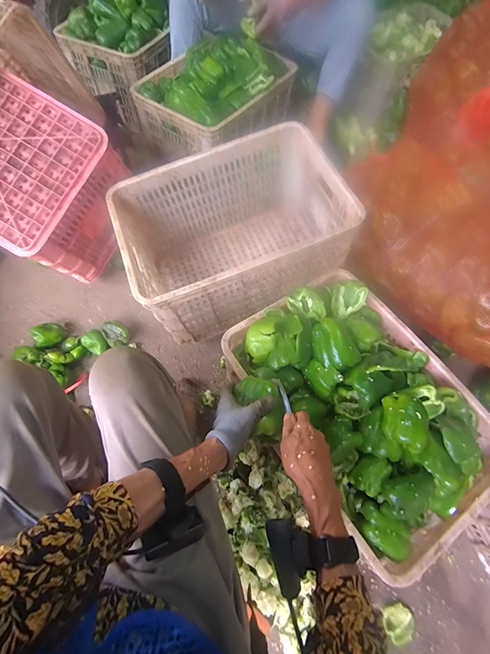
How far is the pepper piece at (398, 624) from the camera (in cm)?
69.2
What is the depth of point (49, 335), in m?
0.896
